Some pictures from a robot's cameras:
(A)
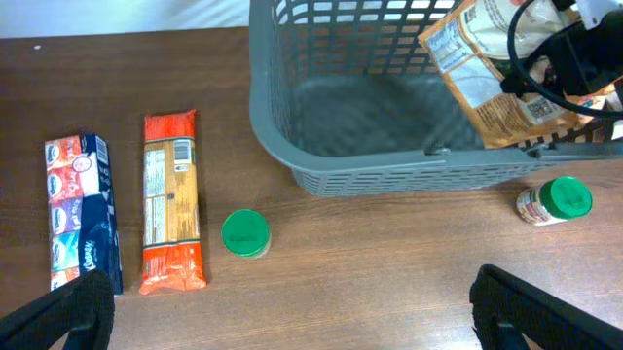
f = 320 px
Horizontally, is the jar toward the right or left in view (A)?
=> right
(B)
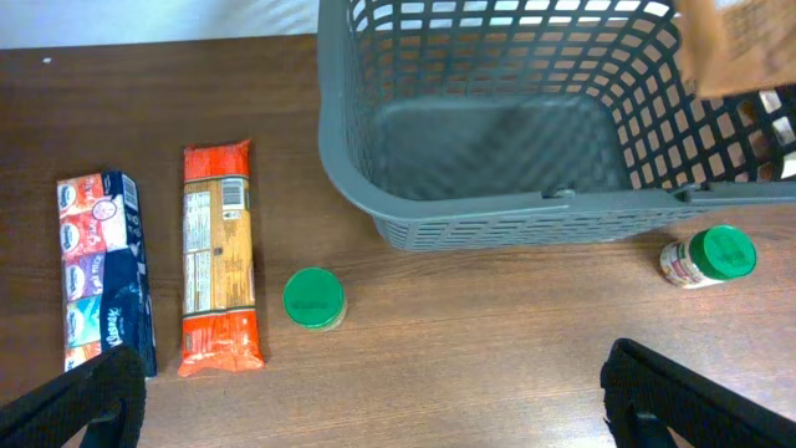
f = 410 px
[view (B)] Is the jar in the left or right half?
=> right
